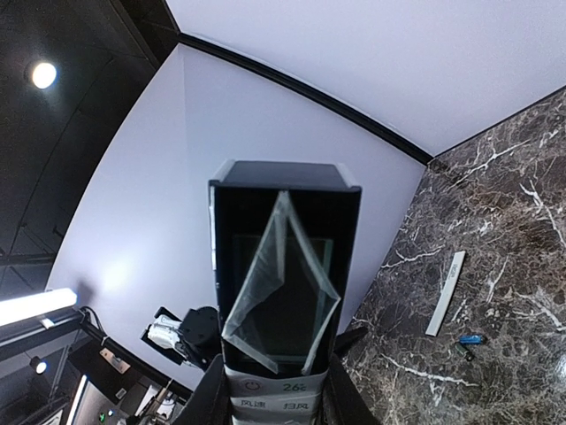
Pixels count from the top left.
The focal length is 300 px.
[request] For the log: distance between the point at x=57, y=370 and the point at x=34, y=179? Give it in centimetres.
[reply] 300.2 cm
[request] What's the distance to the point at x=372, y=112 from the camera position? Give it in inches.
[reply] It's 33.0 in away.
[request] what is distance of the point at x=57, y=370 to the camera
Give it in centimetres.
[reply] Its depth is about 337.8 cm.
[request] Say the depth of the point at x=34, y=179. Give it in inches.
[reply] That's 98.1 in.
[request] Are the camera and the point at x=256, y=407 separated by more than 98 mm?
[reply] No
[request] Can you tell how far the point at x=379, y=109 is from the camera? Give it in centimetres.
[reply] Roughly 79.5 cm from the viewpoint.
